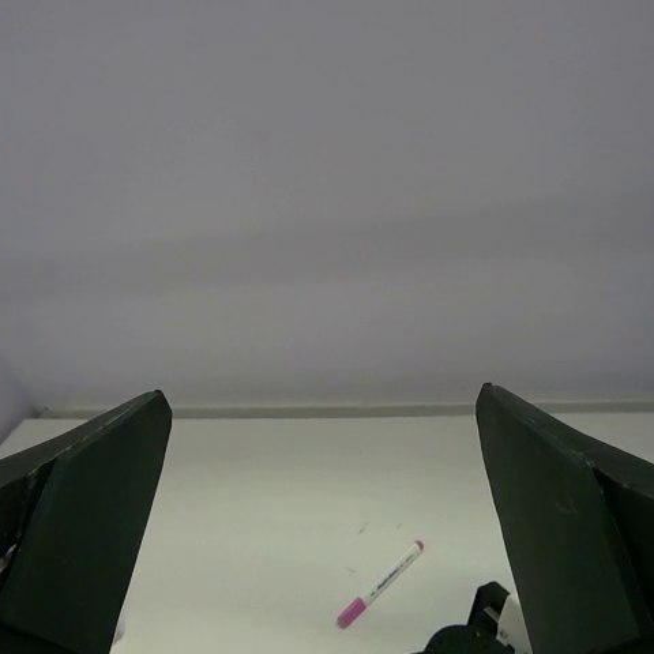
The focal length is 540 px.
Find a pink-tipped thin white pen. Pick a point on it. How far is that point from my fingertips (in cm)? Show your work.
Where the fingertips would meet: at (321, 401), depth ≈ 14.9 cm
Pink-tipped thin white pen: at (414, 551), depth ≈ 60.1 cm
Forward = object depth − fingertip depth = 60.1 − 14.9 = 45.2 cm
Right of the fingertips ≈ 8.8 cm
Down from the fingertips ≈ 22.7 cm
Total distance = √(forward² + right² + down²) = √(45.2² + 8.8² + 22.7²) = 51.3 cm
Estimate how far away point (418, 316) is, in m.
0.737
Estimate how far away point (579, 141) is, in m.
0.569
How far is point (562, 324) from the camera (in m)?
0.706
